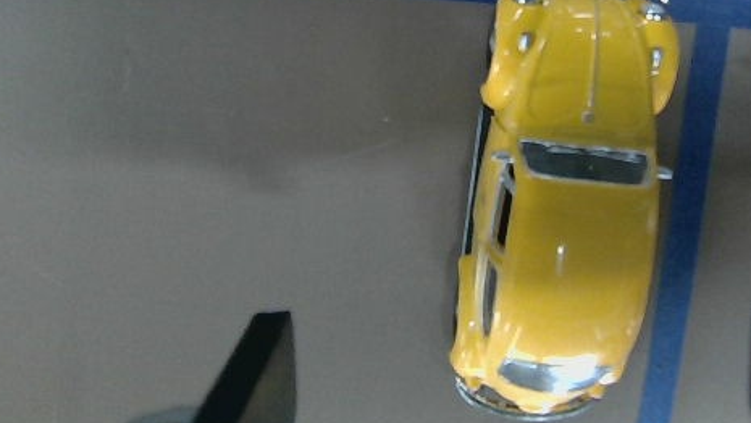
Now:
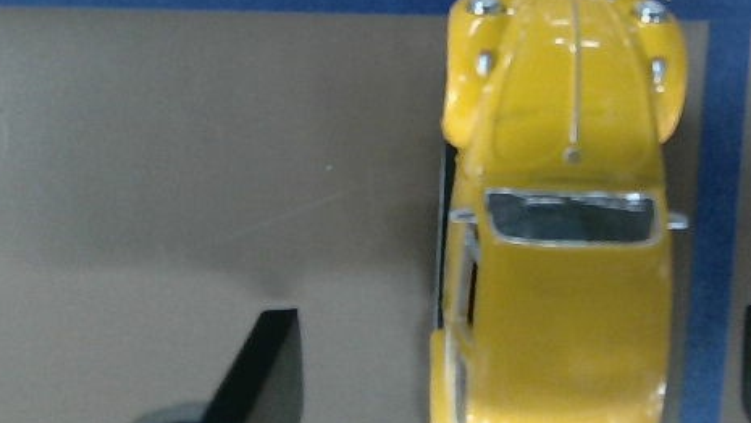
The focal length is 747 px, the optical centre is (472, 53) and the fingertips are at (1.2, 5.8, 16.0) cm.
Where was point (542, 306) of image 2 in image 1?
[560, 227]
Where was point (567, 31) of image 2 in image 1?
[590, 22]
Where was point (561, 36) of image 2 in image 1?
[584, 26]
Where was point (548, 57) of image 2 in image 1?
[574, 41]
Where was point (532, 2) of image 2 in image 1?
out of view
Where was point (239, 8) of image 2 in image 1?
out of view
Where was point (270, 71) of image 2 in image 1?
[346, 38]
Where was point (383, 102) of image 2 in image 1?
[433, 70]
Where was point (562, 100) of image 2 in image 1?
[583, 75]
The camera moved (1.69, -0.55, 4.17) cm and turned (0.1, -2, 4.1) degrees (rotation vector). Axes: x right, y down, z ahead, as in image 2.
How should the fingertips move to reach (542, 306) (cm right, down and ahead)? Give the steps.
Same point in image 1: (560, 227)
Lens distortion: small
With the camera's turn undone = (560, 227) rotated by (-0.1, 2, -4.1) degrees = (599, 222)
Disparity in y = 222 - 306 = -84 px
Pixels from centre = 222 - 53 = 169 px
Depth = (focal length · move down - pixels from centre · move ahead) / disparity = (747 · (-0.55) - 169 · 4.17) / (-84) = (-410.85 - 704.73) / (-84) = -1115.58 / (-84) = 13.3 cm
Right of the camera = (x - centre x) · depth / focal length = (542 - 472) · 13.3 / 747 = 1.2 cm
Down from the camera = (y - centre y) · depth / focal length = (306 - 53) · 13.3 / 747 = 4.5 cm
From the fingertips = (right, down, depth) - fingertips = (1.2, 4.5, 13.3) - (1.2, 5.8, 16.0) = (0.0, -1.3, -2.7) cm
If I closed now, would that point be between the fingertips? maybe
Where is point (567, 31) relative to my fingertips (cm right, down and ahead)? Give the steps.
Same point in image 1: (590, 22)
Lens distortion: small
With the camera's turn undone = (590, 22) rotated by (-0.1, 2, -4.1) degrees = (614, 14)
Disparity in x = 614 - 567 = 47 px
Pixels from centre = 614 - 472 = 142 px
Depth = (focal length · move right - pixels from centre · move ahead) / disparity = (747 · 1.69 - 142 · 4.17) / 47 = (1262.43 - 592.14) / 47 = 670.29 / 47 = 14.3 cm
Right of the camera = (x - centre x) · depth / focal length = (567 - 472) · 14.3 / 747 = 1.8 cm
Down from the camera = (y - centre y) · depth / focal length = (31 - 53) · 14.3 / 747 = -0.4 cm
From the fingertips = (right, down, depth) - fingertips = (1.8, -0.4, 14.3) - (1.2, 5.8, 16.0) = (0.6, -6.2, -1.7) cm
If I closed now, would that point be between the fingertips? no
